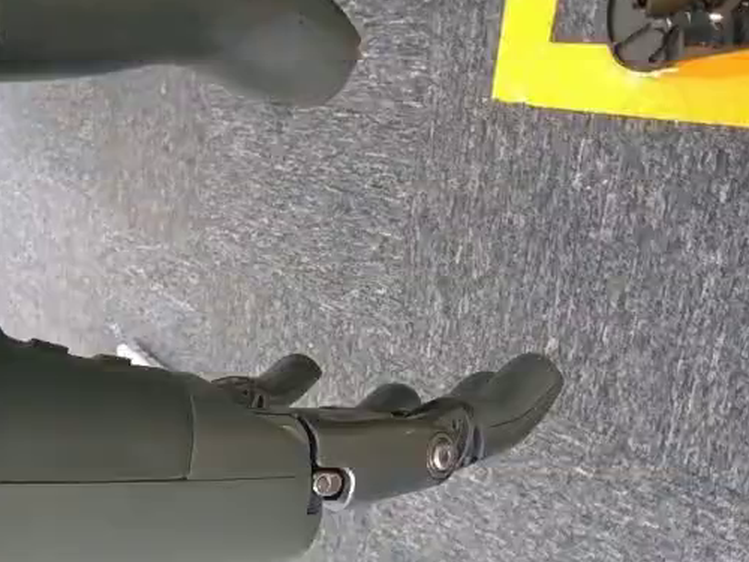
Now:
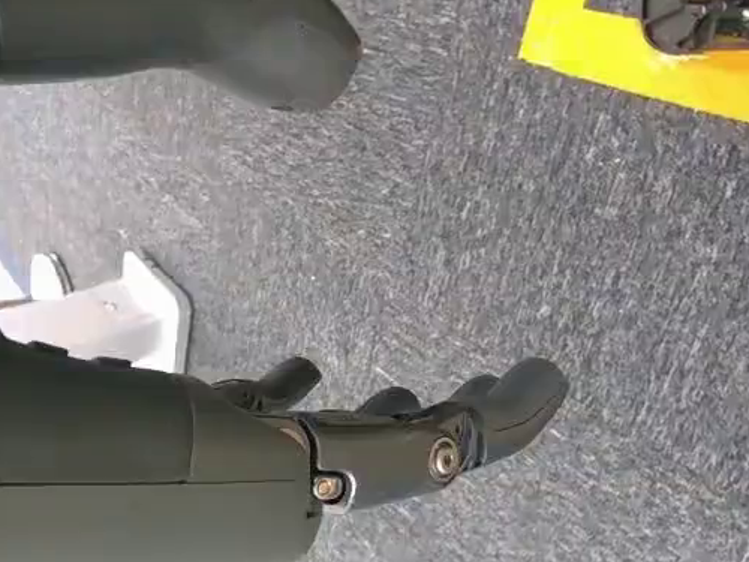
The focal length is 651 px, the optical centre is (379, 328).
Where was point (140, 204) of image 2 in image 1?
[130, 296]
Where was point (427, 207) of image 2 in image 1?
[419, 257]
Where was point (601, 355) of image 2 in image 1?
[618, 382]
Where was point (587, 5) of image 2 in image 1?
[554, 38]
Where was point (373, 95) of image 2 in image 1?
[353, 155]
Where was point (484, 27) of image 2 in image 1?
[455, 74]
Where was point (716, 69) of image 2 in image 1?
[691, 79]
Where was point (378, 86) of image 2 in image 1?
[356, 146]
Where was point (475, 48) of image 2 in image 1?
[448, 96]
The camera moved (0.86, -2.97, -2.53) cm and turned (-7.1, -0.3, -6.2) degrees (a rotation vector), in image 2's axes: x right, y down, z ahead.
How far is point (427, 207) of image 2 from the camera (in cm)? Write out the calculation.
In image 1: (419, 257)
Lens distortion: small
With the camera's turn undone = (419, 257) rotated by (7.1, 0.3, 6.2) degrees = (435, 179)
Parallax in y = 179 − 207 = -28 px
Pixels from centre = 179 − 328 = -149 px
Depth = (focal length × move down − pixels from centre × move ahead) ÷ parallax = (651 × (-2.97) − (-149) × (-2.53)) ÷ (-28) = (-1933.47 − 376.97) ÷ (-28) = -2310.44 ÷ (-28) = 82.5 cm
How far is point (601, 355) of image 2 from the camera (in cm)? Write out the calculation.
In image 1: (618, 382)
Lens distortion: small
With the camera's turn undone = (618, 382) rotated by (7.1, 0.3, 6.2) degrees = (618, 327)
Parallax in y = 327 − 355 = -28 px
Pixels from centre = 327 − 328 = -1 px
Depth = (focal length × move down − pixels from centre × move ahead) ÷ parallax = (651 × (-2.97) − (-1) × (-2.53)) ÷ (-28) = (-1933.47 − 2.53) ÷ (-28) = -1936 ÷ (-28) = 69.1 cm
